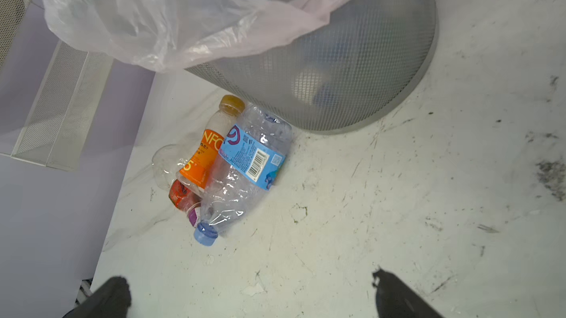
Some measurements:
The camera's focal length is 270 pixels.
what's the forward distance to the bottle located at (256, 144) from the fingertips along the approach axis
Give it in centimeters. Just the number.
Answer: 24.1
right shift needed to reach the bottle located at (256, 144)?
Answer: yes
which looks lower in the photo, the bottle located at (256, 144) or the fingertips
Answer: the fingertips
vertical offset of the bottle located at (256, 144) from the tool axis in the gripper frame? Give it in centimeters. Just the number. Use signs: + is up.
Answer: -7.9
